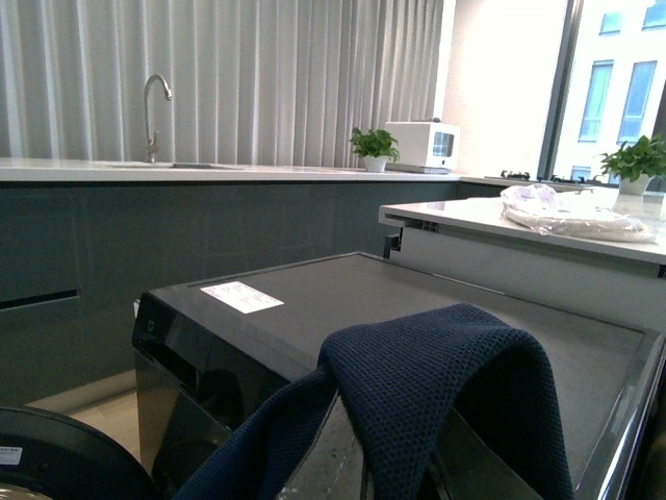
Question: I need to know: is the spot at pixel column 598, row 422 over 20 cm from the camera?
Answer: yes

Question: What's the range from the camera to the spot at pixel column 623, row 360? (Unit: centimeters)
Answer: about 53.8 cm

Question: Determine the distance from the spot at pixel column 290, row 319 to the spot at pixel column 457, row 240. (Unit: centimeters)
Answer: about 47.5 cm

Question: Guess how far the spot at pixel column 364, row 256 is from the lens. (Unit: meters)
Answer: about 0.999 m

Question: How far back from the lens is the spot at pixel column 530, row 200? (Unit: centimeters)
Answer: about 94.6 cm

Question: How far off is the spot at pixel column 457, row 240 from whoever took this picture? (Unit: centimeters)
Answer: about 90.9 cm

